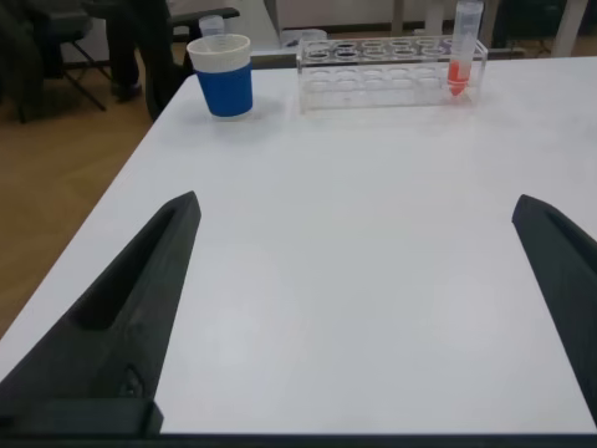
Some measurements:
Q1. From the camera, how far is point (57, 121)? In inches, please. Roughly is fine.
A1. 91 in

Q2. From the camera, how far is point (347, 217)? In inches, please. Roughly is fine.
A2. 15 in

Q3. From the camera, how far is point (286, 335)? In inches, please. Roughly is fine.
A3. 11 in

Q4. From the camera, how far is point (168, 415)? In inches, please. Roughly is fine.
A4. 10 in

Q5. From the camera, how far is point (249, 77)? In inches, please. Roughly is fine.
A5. 21 in

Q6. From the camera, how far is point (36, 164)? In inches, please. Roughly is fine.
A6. 77 in

